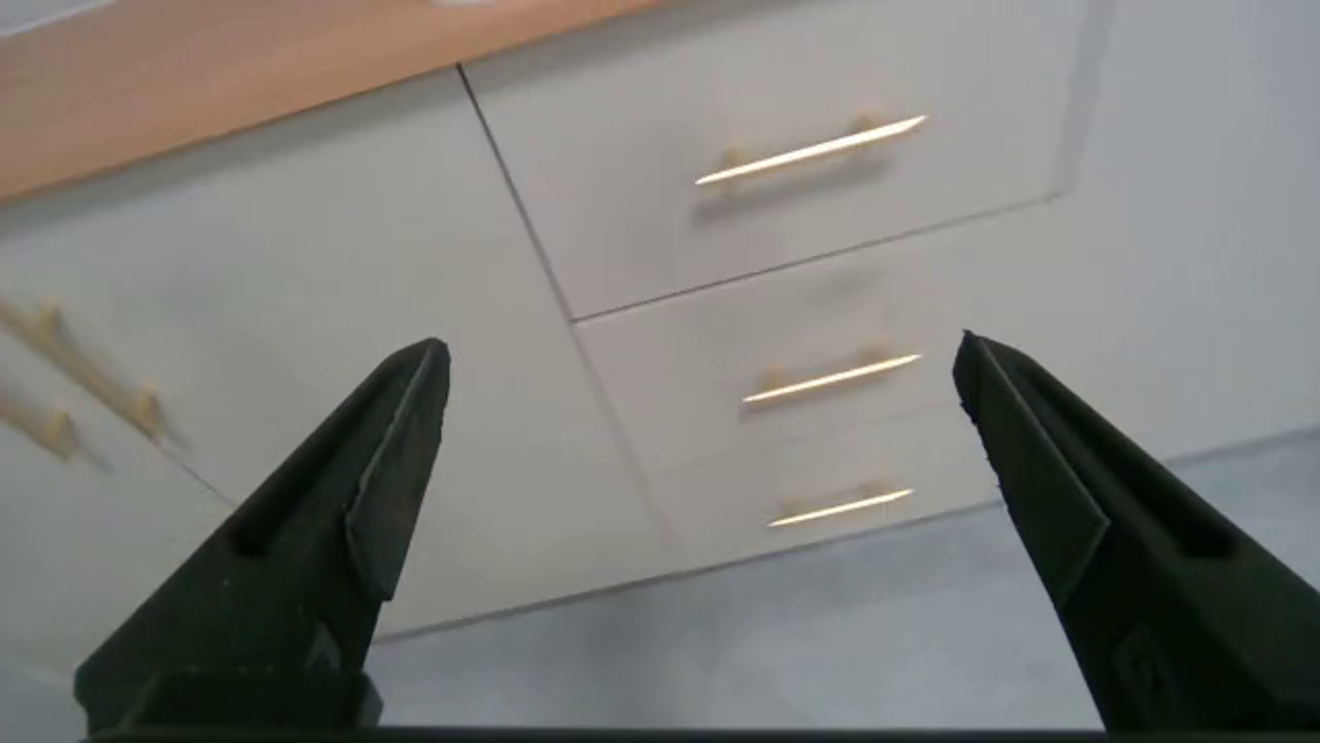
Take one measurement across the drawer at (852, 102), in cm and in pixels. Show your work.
Actual size ≈ 37.7 cm
Endpoints: (518, 189), (1077, 44)
Apparent size = √((1077 - 518)² + (189 - 44)²) = 577 px
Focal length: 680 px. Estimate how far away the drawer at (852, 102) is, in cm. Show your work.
Distance from the camera = focal length × actual size / apparent size = 680 × 37.7 / 577 = 44.4 cm
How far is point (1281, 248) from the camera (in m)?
0.594
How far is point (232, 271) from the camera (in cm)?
46.6
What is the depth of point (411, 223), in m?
0.460
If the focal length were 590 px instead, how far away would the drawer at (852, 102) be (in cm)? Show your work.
Distance from the camera = focal length × actual size / apparent size = 590 × 37.7 / 577 = 38.5 cm
